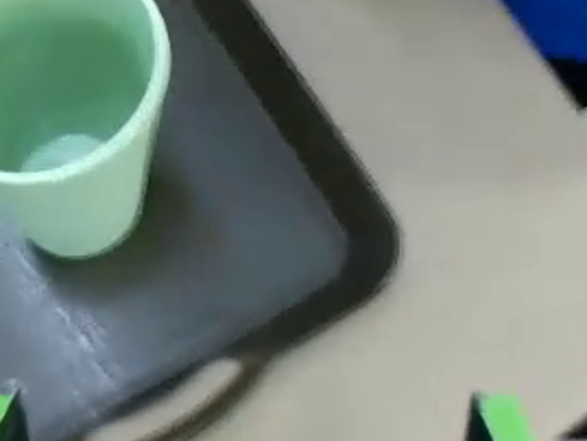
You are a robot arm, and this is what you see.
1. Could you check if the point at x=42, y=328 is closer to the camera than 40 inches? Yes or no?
Yes.
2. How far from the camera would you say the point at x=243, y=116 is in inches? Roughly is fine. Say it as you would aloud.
Sixteen inches.
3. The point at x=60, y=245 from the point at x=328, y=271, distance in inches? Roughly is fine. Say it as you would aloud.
Five inches.
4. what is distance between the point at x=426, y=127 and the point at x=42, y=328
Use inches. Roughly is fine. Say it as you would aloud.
Nine inches.
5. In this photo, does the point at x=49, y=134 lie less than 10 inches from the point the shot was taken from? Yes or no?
No.
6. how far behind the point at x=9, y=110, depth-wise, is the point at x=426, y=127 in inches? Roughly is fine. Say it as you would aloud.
Four inches.
